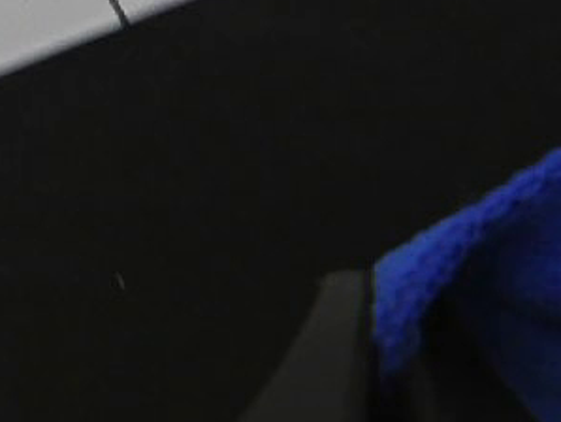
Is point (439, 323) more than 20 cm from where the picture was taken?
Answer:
no
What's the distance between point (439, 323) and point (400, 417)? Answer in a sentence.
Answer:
Point (439, 323) and point (400, 417) are 1 cm apart.
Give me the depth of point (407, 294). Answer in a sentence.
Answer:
Looking through the camera, point (407, 294) is about 11 cm away.
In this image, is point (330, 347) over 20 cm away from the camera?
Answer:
no
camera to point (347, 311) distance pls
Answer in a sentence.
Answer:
The depth at point (347, 311) is 10 cm.
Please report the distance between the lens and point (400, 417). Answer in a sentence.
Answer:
In camera coordinates, point (400, 417) has a depth of 10 cm.
